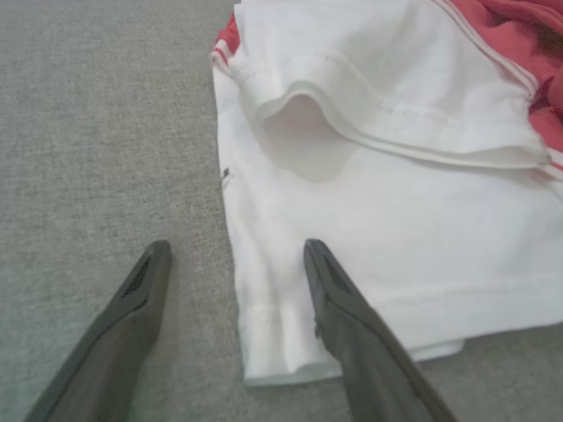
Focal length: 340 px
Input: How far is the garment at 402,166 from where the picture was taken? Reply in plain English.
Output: Its depth is about 13.5 cm.
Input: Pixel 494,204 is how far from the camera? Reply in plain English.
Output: 13.1 cm, roughly.
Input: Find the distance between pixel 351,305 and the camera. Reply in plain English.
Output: Somewhere near 8.2 cm.
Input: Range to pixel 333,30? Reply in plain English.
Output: It's roughly 12.3 cm from the lens.
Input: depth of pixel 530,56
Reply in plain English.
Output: Its depth is about 16.9 cm.
